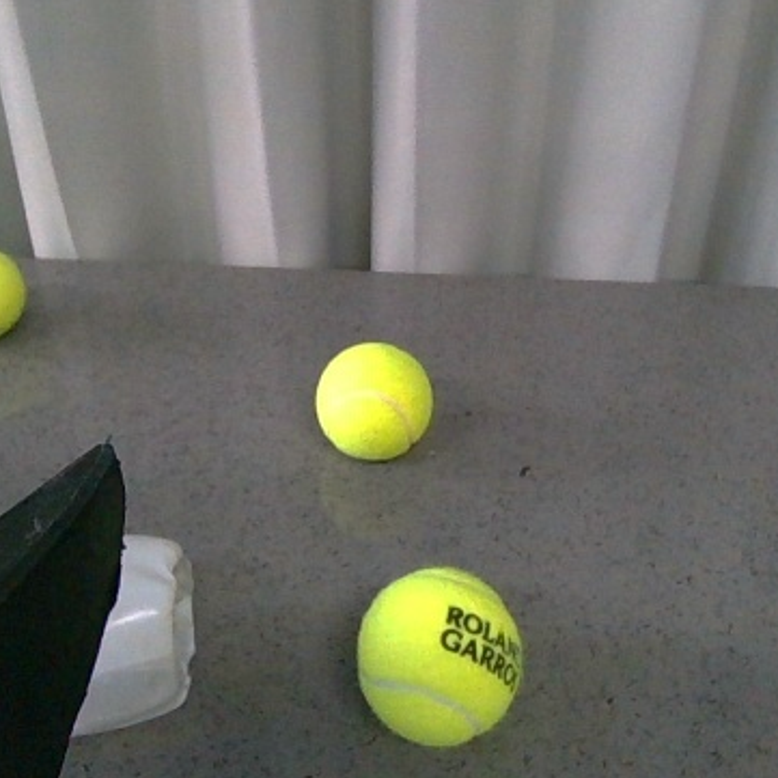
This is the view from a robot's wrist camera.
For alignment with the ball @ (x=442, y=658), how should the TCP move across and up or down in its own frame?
right by 0.9 cm, then down by 22.4 cm
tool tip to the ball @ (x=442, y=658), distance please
26.3 cm
